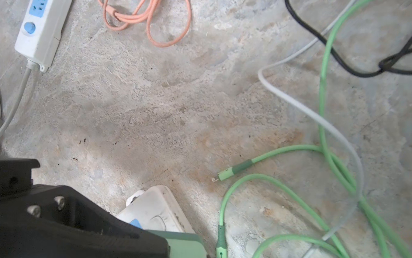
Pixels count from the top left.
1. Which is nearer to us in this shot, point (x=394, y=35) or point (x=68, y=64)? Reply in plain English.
The nearer one is point (x=394, y=35).
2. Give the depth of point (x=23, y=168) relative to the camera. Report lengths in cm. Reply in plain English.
Approximately 9.9 centimeters.
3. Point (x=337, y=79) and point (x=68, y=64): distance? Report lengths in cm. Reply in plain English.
Around 31.2 centimeters, point to point.
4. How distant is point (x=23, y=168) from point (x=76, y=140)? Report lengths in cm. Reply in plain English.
About 16.0 centimeters apart.
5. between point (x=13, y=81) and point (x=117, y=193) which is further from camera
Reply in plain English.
Point (x=13, y=81) sits farther back.
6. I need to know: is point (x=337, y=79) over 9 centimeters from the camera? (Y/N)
Y
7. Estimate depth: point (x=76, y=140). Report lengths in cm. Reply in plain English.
Maybe 24.4 centimeters.
